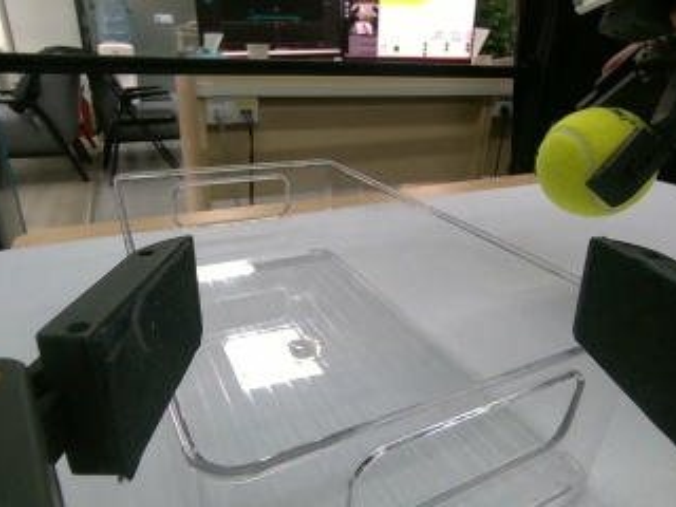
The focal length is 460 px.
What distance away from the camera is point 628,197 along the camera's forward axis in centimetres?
24.8

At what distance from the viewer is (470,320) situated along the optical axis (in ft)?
1.00

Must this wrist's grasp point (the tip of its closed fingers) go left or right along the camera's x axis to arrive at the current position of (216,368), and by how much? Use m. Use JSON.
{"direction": "left", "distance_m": 0.076}

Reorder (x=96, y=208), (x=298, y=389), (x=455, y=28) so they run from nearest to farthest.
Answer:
(x=298, y=389)
(x=455, y=28)
(x=96, y=208)

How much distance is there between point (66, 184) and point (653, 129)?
3393 millimetres

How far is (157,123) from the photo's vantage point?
324.5 centimetres

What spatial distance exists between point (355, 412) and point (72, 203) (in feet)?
9.49

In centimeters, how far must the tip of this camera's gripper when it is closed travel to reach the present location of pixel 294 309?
19.9

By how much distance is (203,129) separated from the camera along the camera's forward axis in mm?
1598

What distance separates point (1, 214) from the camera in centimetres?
141.7

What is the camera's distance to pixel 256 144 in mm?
1680

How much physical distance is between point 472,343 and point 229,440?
15.5 centimetres

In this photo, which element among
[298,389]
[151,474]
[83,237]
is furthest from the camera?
[83,237]

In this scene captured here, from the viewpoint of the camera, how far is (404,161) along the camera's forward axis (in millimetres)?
1896

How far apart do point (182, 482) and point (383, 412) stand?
9.4 cm

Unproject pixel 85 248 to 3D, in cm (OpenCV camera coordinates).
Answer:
(-21.5, -0.5, 39.1)

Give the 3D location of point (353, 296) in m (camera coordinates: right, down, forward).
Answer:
(0.011, 0.031, 0.327)

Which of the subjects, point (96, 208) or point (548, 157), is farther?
point (96, 208)

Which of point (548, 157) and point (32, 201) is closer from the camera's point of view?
point (548, 157)

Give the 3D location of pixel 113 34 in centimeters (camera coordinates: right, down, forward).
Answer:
(-155.0, -150.7, 314.5)

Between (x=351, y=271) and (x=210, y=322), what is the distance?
4.79 inches

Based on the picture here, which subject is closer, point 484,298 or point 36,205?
point 484,298

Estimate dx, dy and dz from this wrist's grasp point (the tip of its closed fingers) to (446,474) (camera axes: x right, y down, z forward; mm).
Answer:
(35, 85, 78)

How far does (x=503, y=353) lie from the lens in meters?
0.27

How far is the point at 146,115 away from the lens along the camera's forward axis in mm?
3224

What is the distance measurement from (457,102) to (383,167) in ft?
1.30

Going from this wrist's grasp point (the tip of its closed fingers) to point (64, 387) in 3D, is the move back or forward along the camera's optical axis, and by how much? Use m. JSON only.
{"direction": "back", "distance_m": 0.048}
